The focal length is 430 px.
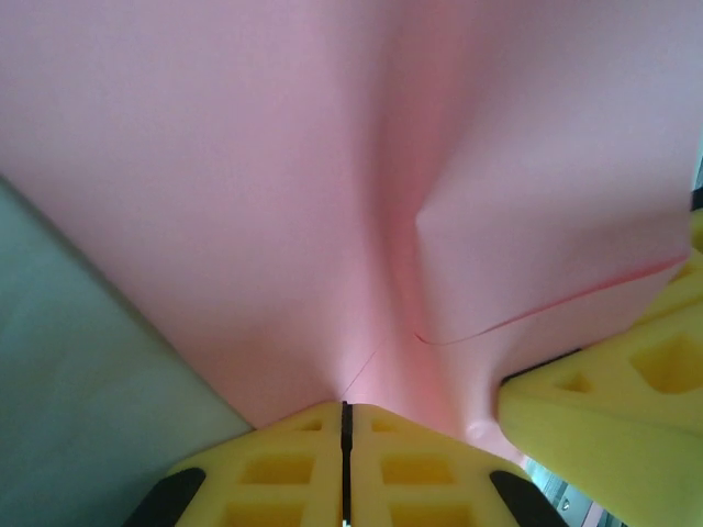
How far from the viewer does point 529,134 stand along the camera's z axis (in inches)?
3.27

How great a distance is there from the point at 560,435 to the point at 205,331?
0.07 meters

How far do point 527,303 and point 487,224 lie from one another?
2.0cm

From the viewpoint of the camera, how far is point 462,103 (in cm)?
8.1

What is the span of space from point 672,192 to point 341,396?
82 millimetres

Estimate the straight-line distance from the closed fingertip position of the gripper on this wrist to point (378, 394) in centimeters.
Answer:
1.6

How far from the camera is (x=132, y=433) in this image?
6.1cm

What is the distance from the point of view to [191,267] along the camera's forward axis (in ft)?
0.20

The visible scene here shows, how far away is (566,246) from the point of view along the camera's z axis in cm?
9.0

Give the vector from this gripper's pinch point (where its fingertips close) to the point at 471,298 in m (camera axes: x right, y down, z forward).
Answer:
(0.027, -0.027, 0.002)

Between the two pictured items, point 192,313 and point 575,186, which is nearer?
point 192,313

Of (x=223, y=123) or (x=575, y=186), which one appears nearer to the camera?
(x=223, y=123)

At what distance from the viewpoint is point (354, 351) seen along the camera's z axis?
96 millimetres

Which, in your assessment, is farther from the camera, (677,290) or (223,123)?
(677,290)

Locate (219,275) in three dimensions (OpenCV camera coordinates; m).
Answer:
(-0.019, 0.001, 0.066)

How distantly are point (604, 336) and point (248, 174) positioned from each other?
7.7 cm

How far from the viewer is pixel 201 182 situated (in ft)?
0.20

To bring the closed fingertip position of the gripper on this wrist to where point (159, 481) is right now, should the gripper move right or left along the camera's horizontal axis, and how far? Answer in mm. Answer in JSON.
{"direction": "left", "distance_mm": 27}

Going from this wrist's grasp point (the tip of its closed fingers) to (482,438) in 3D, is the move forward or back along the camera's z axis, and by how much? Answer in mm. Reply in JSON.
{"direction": "forward", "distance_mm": 23}

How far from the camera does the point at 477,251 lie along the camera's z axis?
0.303ft

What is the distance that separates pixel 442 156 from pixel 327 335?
1.68 inches

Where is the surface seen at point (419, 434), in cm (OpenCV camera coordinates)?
(1.3, 2.9, 7.5)

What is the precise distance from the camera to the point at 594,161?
0.09 meters

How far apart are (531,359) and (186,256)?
0.08 m

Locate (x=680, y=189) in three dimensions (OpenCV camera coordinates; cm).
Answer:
(6.9, -1.6, 8.7)
